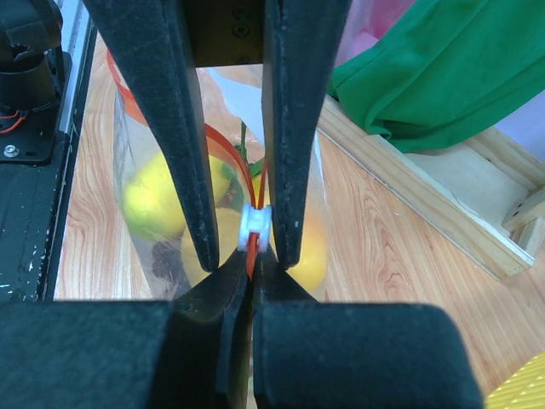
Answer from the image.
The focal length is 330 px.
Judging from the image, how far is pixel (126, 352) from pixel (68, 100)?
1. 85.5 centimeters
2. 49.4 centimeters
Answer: 2
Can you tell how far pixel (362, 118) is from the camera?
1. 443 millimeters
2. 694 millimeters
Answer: 1
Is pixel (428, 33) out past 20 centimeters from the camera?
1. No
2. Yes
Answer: 2
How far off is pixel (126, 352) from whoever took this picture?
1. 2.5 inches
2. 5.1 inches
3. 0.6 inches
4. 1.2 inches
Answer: 4
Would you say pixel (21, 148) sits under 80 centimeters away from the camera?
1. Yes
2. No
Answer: 1
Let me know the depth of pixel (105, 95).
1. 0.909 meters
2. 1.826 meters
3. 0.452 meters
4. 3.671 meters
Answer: 3
